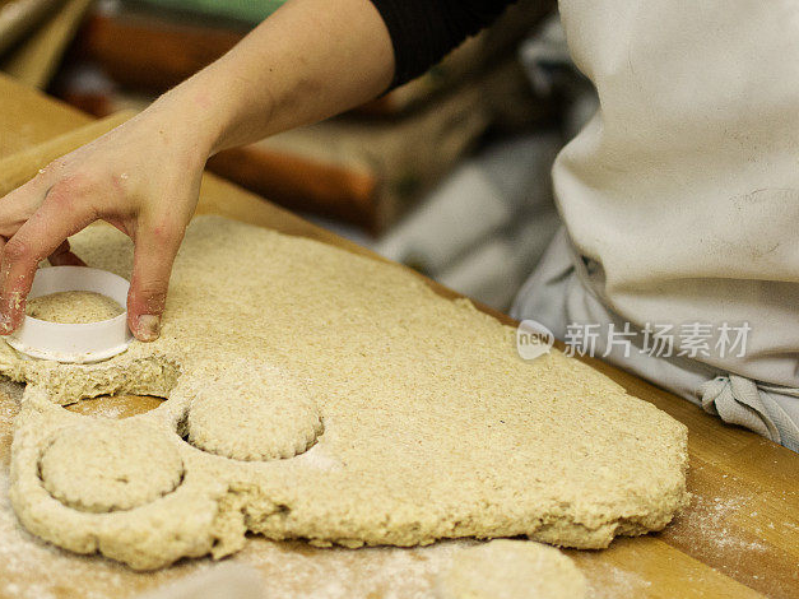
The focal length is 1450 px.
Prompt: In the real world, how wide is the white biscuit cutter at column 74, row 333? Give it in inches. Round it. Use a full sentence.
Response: Measured across, the white biscuit cutter at column 74, row 333 comes to 3 inches.

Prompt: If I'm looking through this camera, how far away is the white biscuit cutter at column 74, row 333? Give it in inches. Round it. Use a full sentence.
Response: Along the camera's viewing axis, the white biscuit cutter at column 74, row 333 is 30 inches out.

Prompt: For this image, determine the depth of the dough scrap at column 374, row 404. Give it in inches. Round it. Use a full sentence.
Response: The dough scrap at column 374, row 404 lies at roughly 29 inches from the camera.

